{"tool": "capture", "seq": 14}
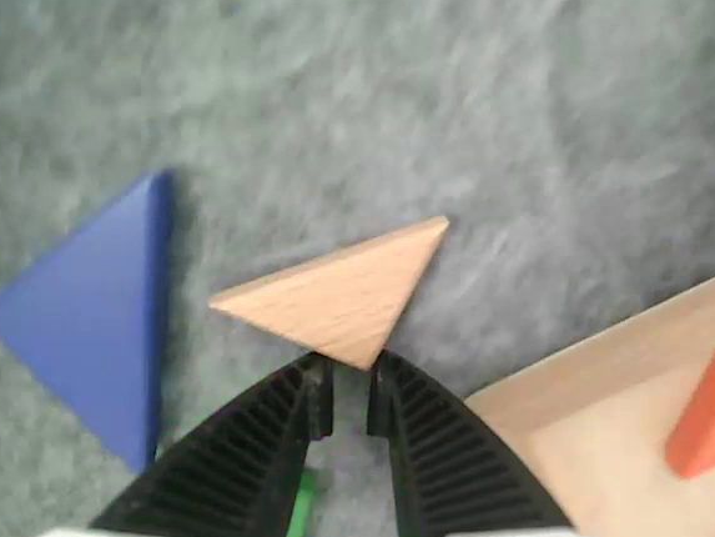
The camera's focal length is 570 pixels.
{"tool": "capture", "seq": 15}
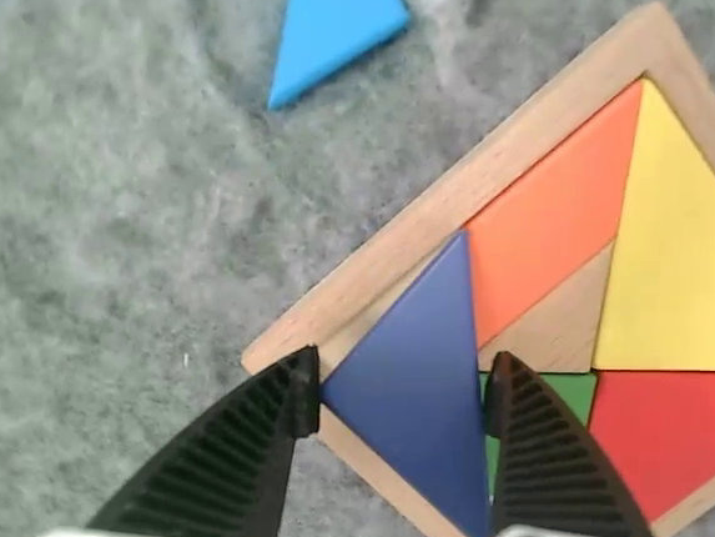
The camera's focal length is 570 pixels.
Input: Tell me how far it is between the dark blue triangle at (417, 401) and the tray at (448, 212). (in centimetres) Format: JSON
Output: {"value_cm": 4.3}
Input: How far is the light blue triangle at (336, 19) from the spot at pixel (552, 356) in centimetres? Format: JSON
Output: {"value_cm": 9.2}
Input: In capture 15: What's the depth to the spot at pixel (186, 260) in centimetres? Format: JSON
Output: {"value_cm": 13.4}
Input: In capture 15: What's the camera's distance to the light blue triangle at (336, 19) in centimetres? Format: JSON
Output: {"value_cm": 11.6}
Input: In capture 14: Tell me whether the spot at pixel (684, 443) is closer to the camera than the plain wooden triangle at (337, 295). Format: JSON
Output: {"value": false}
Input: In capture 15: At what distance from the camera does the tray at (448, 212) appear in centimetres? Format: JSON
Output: {"value_cm": 12.8}
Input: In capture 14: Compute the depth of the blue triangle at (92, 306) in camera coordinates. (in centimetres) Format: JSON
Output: {"value_cm": 10.9}
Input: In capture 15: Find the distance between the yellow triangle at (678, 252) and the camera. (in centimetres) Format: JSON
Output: {"value_cm": 13.4}
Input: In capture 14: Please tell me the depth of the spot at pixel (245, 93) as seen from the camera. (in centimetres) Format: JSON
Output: {"value_cm": 10.4}
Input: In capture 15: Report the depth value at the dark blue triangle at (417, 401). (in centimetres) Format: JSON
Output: {"value_cm": 12.5}
